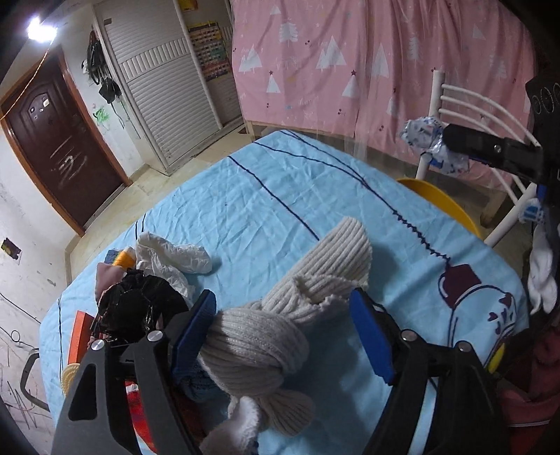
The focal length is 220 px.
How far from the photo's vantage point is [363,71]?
33.17 inches

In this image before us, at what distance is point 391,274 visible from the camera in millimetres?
148

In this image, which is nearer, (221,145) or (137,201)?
(137,201)

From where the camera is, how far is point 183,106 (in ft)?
5.122

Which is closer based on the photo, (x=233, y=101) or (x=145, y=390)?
(x=145, y=390)

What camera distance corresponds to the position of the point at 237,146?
185.2cm

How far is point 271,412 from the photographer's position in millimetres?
82

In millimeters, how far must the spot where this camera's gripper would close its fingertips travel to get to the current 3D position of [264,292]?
32

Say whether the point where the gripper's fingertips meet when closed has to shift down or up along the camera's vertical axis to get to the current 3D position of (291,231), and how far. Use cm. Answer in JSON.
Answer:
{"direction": "up", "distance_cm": 4.1}

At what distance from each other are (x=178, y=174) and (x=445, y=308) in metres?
2.083

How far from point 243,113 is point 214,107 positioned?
1.753 ft

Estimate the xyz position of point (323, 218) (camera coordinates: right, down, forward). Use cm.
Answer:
(3.9, -1.8, 19.3)

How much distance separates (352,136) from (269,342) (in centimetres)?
131.7

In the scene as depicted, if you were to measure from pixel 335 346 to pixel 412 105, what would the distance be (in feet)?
4.079

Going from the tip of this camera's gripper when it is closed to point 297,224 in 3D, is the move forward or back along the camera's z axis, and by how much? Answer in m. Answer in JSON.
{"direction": "forward", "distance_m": 0.064}

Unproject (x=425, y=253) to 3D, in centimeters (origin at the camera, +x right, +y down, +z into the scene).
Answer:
(12.1, 1.3, 15.1)

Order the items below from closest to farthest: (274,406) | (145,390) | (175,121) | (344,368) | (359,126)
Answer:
1. (145,390)
2. (274,406)
3. (344,368)
4. (359,126)
5. (175,121)

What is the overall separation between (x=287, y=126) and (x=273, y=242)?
4.777 ft

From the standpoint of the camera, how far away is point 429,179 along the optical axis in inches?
43.20

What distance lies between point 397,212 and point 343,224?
2.90 inches

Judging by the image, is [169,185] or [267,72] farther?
[169,185]

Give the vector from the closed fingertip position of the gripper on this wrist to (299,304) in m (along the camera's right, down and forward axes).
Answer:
(0.011, 0.002, -0.016)

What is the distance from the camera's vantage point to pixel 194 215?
0.746 feet

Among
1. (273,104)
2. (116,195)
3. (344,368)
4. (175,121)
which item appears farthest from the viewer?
(116,195)

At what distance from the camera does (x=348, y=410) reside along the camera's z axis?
95 mm

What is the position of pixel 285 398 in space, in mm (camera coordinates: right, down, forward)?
(2, 84, 90)

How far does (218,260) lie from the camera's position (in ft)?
0.609
